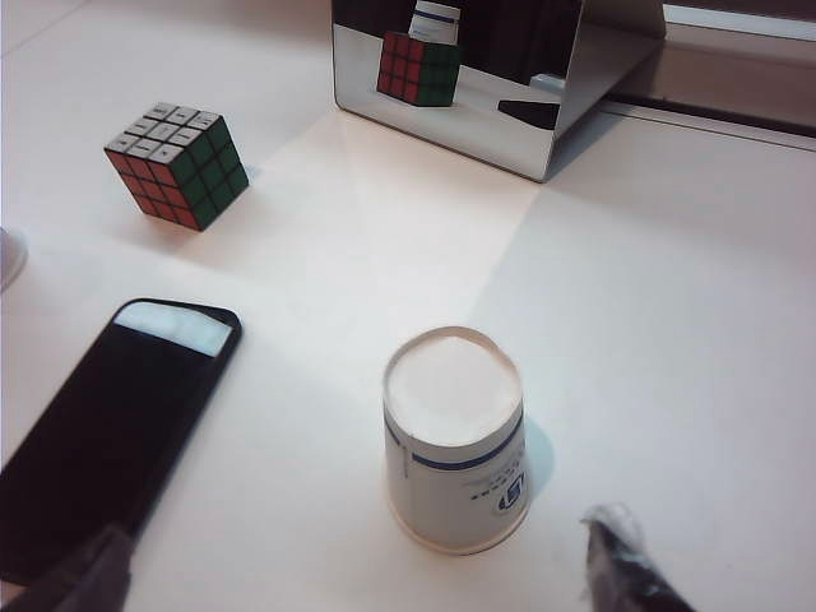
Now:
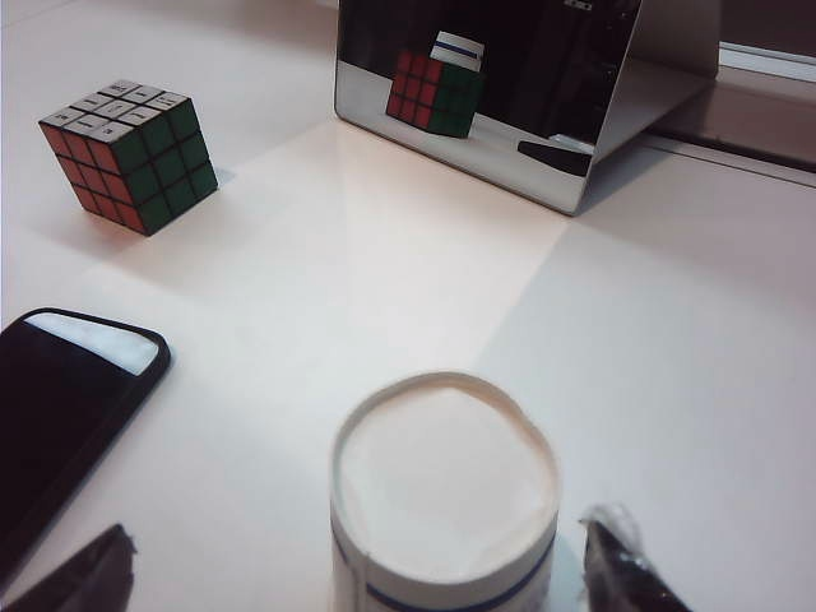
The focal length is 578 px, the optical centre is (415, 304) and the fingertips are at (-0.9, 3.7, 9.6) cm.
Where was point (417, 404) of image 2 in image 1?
[433, 348]
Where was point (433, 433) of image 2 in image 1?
[444, 365]
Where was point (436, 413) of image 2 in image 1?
[445, 352]
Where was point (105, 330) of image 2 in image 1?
[189, 312]
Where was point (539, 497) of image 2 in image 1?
[510, 394]
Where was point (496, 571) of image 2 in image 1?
[486, 437]
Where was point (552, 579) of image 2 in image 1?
[526, 447]
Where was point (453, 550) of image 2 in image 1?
[461, 428]
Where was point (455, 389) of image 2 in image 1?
[456, 337]
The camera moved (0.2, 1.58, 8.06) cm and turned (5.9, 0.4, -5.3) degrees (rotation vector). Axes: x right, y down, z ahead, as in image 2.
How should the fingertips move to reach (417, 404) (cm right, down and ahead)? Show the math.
Match in image 1: (433, 348)
Lens distortion: small
Without the rotation = (433, 348) rotated by (-5.9, -0.4, 5.3) degrees = (422, 410)
Disparity in y = 410 - 404 = 6 px, too small to triangulate
Depth by eye ≈ 14.6 cm
Right of the camera = (x - centre x) · depth / focal length = (417 - 415) · 14.6 / 578 = 0.1 cm
Down from the camera = (y - centre y) · depth / focal length = (404 - 304) · 14.6 / 578 = 2.5 cm
Offset = (right, down, depth) - fingertips = (0.1, 2.5, 14.6) - (-0.9, 3.7, 9.6) = (1.0, -1.2, 5.0) cm
Is that point where the fingertips would close? no
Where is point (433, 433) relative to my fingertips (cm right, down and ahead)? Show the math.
Match in image 1: (444, 365)
Lens distortion: small
Without the rotation = (444, 365) rotated by (-5.9, -0.4, 5.3) degrees = (432, 428)
Disparity in y = 428 - 433 = -5 px, too small to triangulate
Depth by eye ≈ 14.0 cm
Right of the camera = (x - centre x) · depth / focal length = (433 - 415) · 14.0 / 578 = 0.4 cm
Down from the camera = (y - centre y) · depth / focal length = (433 - 304) · 14.0 / 578 = 3.1 cm
Offset = (right, down, depth) - fingertips = (0.4, 3.1, 14.0) - (-0.9, 3.7, 9.6) = (1.3, -0.6, 4.4) cm
Is that point where the fingertips would close? no
